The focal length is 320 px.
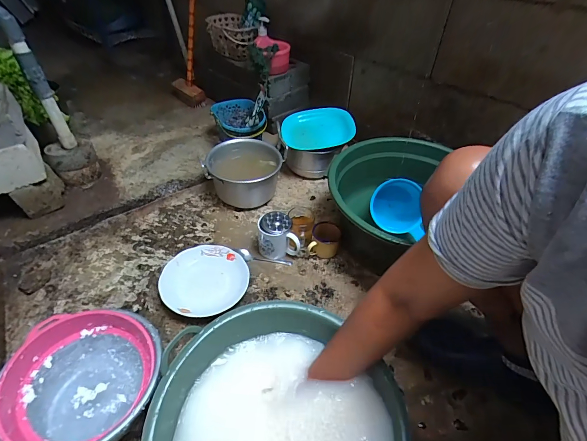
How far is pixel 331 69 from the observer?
1.03 metres

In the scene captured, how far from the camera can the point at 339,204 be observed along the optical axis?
744 millimetres

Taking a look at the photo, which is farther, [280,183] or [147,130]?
[147,130]

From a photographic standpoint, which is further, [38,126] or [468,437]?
[38,126]

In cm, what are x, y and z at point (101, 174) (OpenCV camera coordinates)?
(-58.9, -14.2, 98.1)

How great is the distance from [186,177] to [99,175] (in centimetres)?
25.6

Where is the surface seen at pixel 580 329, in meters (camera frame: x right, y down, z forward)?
(0.196, 0.074, 0.219)

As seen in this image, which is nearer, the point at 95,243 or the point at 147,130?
the point at 95,243

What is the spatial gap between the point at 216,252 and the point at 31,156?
19.49 inches

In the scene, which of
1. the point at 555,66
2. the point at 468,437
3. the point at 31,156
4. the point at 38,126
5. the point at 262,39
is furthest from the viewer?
the point at 262,39

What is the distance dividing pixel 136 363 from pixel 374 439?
41.6 centimetres

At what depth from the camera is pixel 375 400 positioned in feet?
1.61

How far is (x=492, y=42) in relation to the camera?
0.71 metres

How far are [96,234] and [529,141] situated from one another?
927mm

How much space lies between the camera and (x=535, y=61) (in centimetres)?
67.7

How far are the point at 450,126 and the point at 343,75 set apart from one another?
1.342 feet

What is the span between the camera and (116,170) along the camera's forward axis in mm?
1014

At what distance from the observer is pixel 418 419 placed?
1.898 feet

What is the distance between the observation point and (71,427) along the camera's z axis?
495 millimetres

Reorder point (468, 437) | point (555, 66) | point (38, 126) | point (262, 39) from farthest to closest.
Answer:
1. point (262, 39)
2. point (38, 126)
3. point (555, 66)
4. point (468, 437)

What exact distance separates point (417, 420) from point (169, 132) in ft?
3.79

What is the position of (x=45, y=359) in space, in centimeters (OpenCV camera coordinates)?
(-42.0, 23.6, 54.4)

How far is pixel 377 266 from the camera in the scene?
808mm
